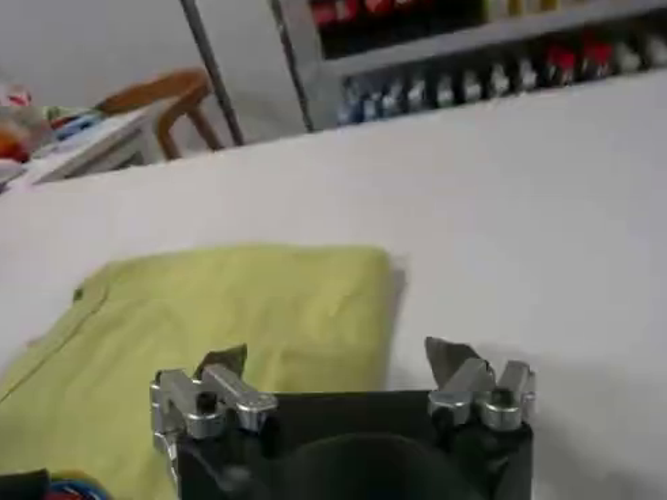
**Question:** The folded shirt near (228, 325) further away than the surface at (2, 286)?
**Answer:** no

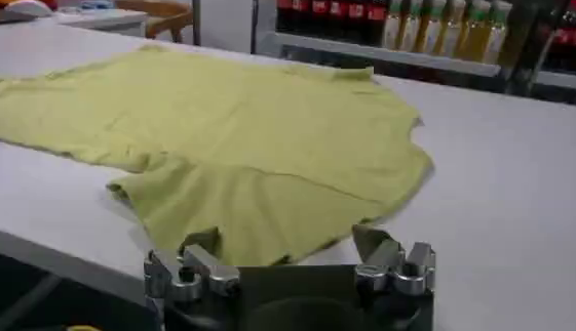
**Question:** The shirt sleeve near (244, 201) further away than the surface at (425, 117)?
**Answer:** no

